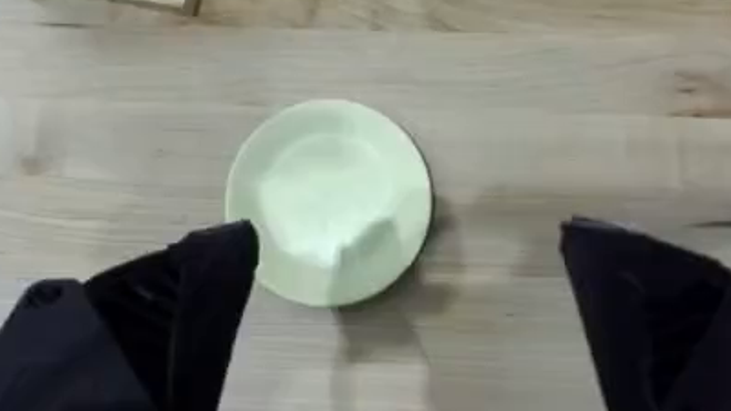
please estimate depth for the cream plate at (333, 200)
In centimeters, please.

37.3 centimetres

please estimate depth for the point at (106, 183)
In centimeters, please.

39.5 centimetres

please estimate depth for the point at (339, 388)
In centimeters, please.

37.2 centimetres

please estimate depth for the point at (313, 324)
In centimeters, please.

37.6 centimetres

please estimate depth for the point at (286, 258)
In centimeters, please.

37.3 centimetres

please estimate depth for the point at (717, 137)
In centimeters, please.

35.6 centimetres

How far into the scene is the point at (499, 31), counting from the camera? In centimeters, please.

37.4 centimetres

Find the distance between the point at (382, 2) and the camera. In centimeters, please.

38.3 centimetres

